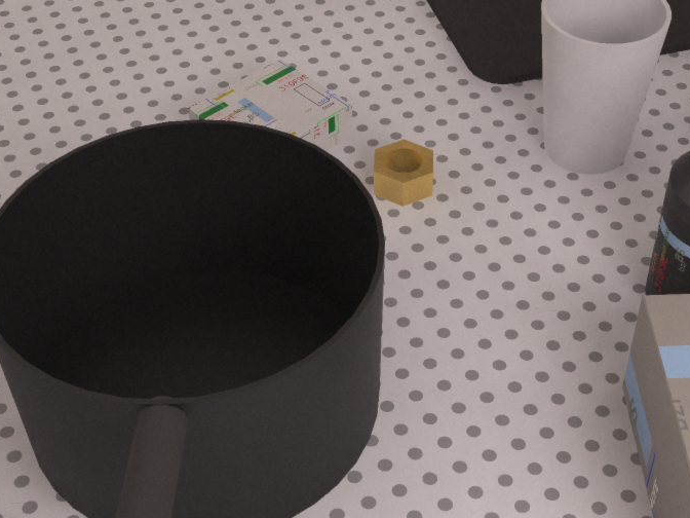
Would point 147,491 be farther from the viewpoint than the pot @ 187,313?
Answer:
No.
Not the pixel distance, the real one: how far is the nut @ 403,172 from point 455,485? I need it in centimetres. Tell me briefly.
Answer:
Straight-line distance, the nut @ 403,172 to point 455,485: 25.3 centimeters.
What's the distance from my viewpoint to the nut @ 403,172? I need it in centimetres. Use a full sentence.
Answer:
The camera sees the nut @ 403,172 at a depth of 81.6 centimeters.
